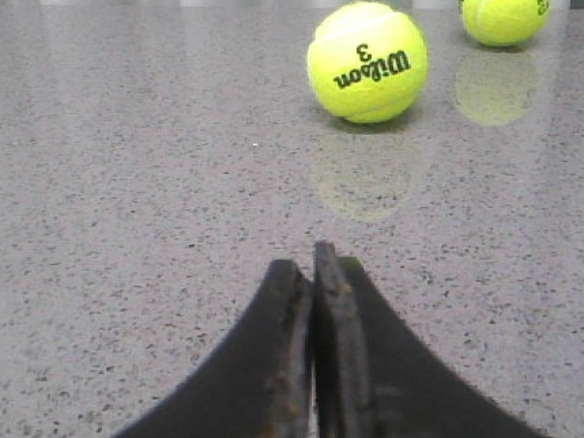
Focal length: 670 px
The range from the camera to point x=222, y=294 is twenty-five centimetres.
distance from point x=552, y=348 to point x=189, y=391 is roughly seventeen centimetres
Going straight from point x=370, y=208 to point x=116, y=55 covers twenty-nine centimetres.
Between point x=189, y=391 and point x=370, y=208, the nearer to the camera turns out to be point x=189, y=391.
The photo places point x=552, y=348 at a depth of twenty-two centimetres.
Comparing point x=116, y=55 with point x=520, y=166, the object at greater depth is point x=116, y=55.
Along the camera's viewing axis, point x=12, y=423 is twenty centimetres out.
